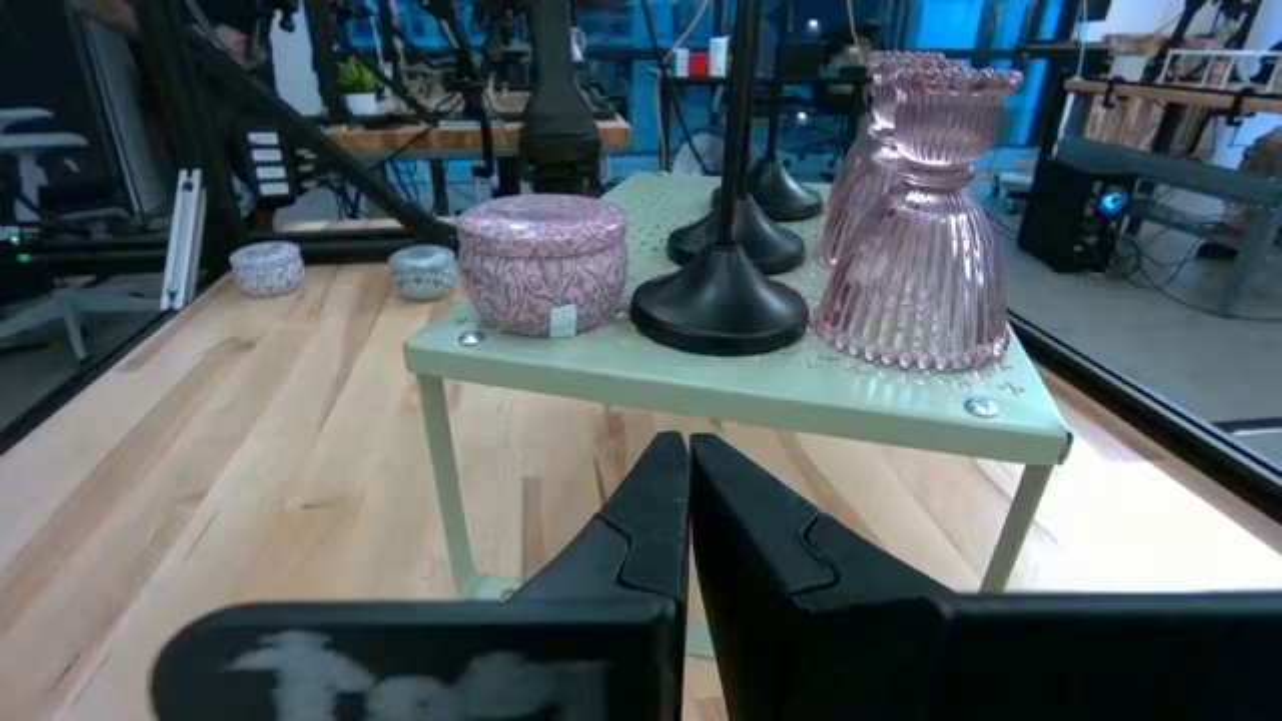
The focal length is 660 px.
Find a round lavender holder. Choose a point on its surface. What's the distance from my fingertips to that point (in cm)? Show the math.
Where the fingertips would meet: at (703, 472), depth: about 10.9 cm
Round lavender holder: at (541, 241), depth: about 21.6 cm
Forward = object depth - fingertip depth = 21.6 - 10.9 = 10.7 cm
Right of the fingertips: about -4.3 cm
Down from the fingertips: about -5.8 cm
Straight-line distance = sqrt(forward^2 + right^2 + down^2) = sqrt(10.7^2 + (-4.3)^2 + (-5.8)^2) = 12.9 cm
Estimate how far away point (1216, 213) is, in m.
2.823
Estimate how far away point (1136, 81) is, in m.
2.984
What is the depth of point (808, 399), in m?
0.201
